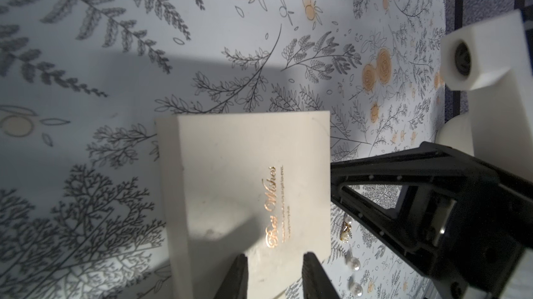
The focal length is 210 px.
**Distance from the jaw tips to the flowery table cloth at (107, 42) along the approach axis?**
35 millimetres

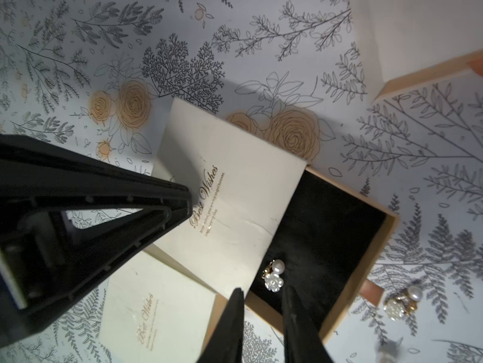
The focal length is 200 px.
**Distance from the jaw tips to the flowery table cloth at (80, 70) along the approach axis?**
165 millimetres

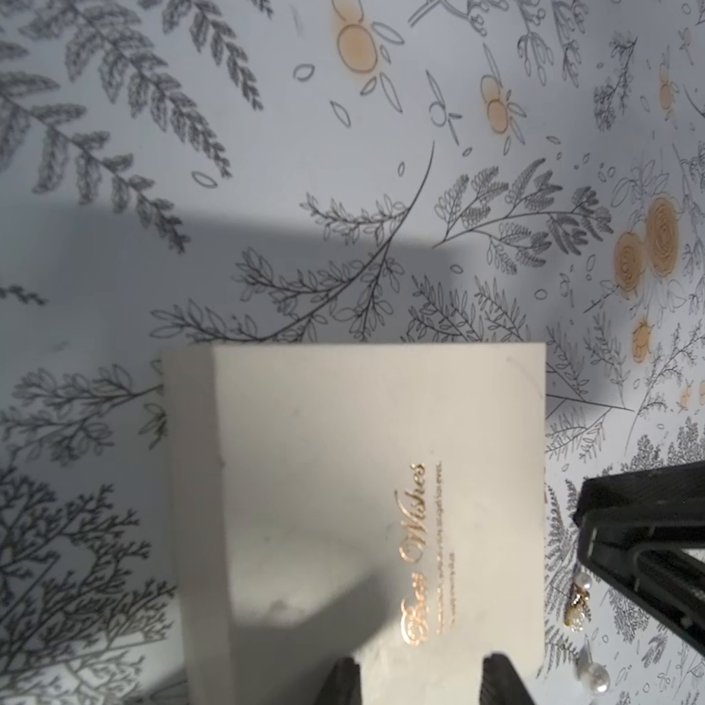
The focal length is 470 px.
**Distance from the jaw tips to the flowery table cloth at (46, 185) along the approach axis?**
35 millimetres

